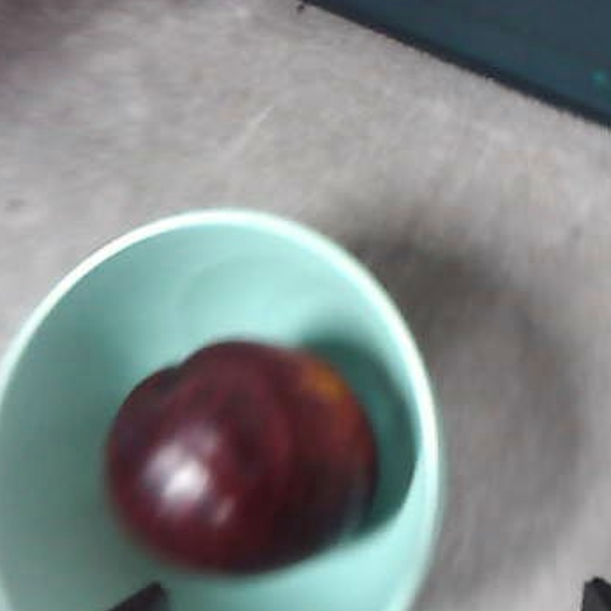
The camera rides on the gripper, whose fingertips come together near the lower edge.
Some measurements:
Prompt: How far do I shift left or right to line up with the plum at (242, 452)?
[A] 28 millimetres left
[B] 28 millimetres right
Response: [A] 28 millimetres left

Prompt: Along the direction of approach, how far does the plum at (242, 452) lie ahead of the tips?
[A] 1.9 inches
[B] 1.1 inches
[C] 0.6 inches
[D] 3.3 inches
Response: [A] 1.9 inches

